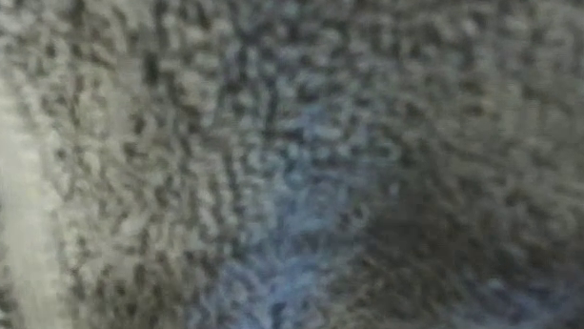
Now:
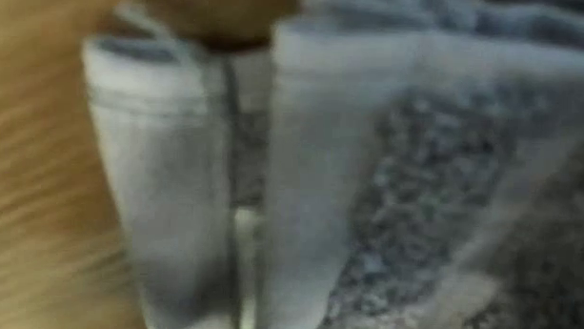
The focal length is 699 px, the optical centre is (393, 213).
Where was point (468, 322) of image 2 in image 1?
out of view
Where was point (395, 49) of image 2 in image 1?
out of view
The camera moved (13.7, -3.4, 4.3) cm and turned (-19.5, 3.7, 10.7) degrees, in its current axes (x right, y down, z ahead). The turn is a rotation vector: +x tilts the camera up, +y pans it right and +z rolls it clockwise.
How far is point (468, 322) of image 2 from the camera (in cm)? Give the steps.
In image 1: out of view, so can't triangulate
Estimated depth ≈ 12.8 cm
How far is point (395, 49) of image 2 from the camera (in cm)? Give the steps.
In image 1: out of view, so can't triangulate
Estimated depth ≈ 9.2 cm
